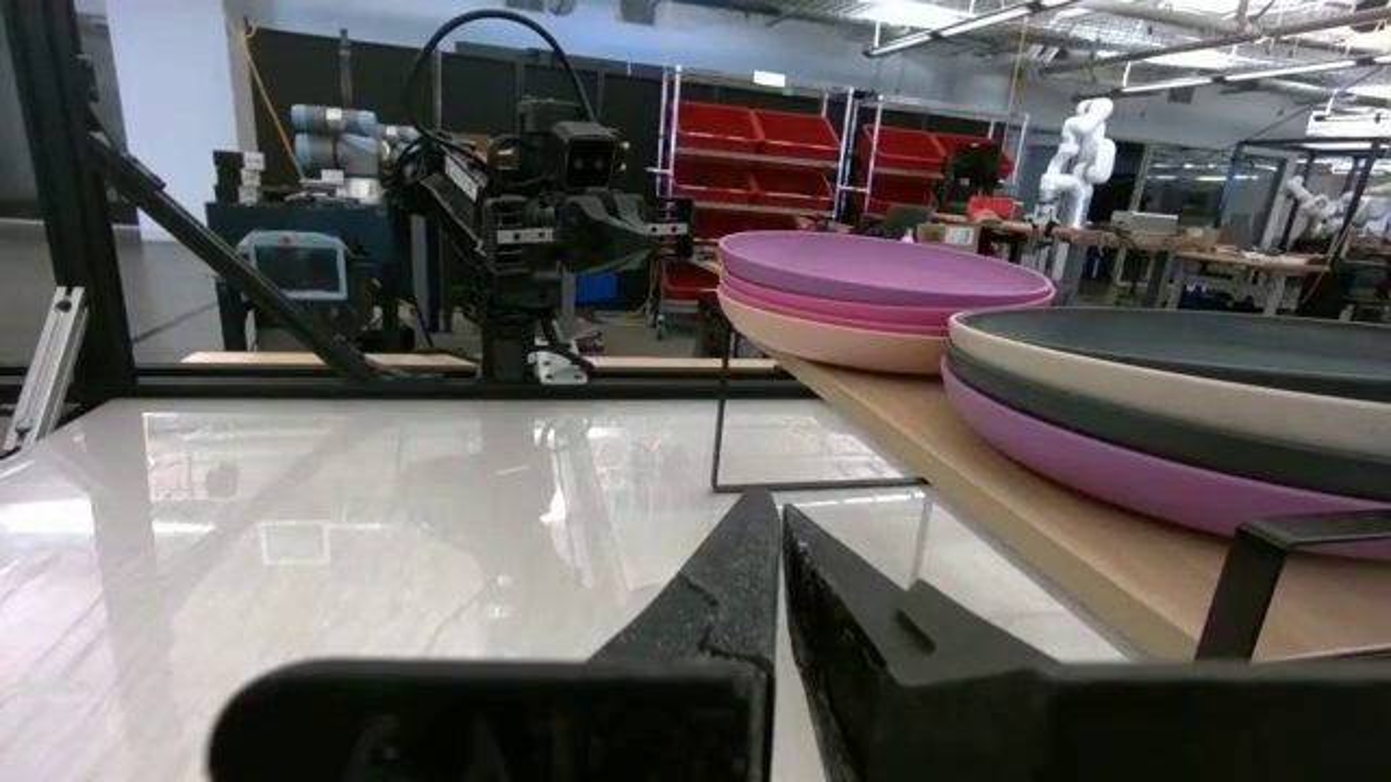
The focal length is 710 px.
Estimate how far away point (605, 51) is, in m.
4.326
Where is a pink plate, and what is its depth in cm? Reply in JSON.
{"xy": [881, 350], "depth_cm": 33.0}
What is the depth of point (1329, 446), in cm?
15.9
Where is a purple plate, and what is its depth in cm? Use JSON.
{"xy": [959, 272], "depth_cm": 43.7}
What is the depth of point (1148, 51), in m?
4.741
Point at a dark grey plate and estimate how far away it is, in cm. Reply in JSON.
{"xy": [1326, 470], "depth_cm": 16.1}
